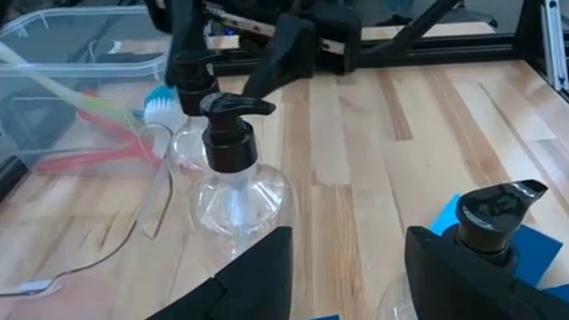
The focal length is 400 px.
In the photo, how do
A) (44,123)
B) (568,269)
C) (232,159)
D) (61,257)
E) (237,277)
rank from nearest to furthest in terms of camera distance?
(237,277)
(232,159)
(568,269)
(61,257)
(44,123)

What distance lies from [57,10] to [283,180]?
0.45 m

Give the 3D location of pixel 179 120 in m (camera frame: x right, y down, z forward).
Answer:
(-0.109, -0.040, 0.431)

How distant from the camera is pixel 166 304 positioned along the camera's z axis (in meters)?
0.34

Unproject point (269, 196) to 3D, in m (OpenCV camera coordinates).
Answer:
(-0.009, 0.024, 0.263)

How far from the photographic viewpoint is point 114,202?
0.45 metres

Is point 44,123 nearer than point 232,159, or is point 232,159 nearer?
point 232,159

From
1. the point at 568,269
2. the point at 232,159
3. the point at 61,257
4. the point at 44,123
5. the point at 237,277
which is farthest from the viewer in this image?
the point at 44,123

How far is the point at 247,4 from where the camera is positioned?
1.079 feet

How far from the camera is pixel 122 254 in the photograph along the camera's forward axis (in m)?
0.39

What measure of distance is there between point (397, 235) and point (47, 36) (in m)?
0.51

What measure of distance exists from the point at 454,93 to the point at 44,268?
1.762ft

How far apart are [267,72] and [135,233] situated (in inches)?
8.89

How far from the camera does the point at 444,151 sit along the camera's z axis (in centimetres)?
45.9

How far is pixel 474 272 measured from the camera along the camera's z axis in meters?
0.07

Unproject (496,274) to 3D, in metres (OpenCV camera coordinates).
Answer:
(0.040, 0.022, 0.072)

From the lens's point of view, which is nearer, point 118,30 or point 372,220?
point 372,220

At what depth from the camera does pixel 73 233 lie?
1.363 feet

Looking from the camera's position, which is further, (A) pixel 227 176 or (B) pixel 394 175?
(B) pixel 394 175

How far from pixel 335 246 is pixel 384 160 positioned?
14.0 cm

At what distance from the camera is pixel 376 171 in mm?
443

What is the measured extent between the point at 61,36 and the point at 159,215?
304 mm

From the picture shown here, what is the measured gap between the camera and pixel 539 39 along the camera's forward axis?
589mm
